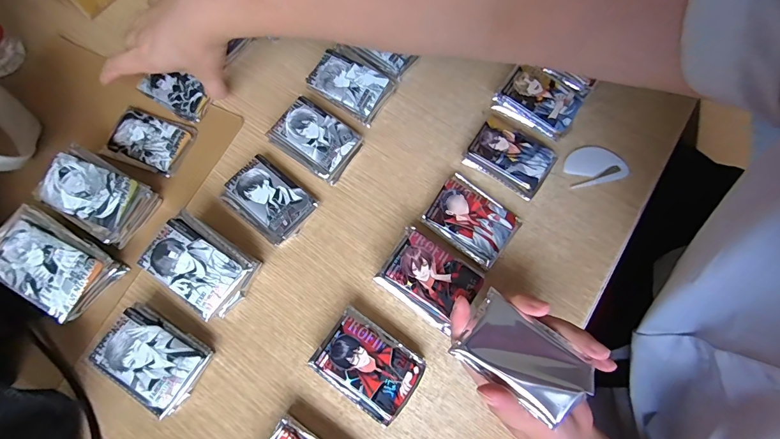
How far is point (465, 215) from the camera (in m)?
0.39
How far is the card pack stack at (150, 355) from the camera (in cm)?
34.6
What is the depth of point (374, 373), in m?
0.33
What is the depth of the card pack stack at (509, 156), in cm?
42.2
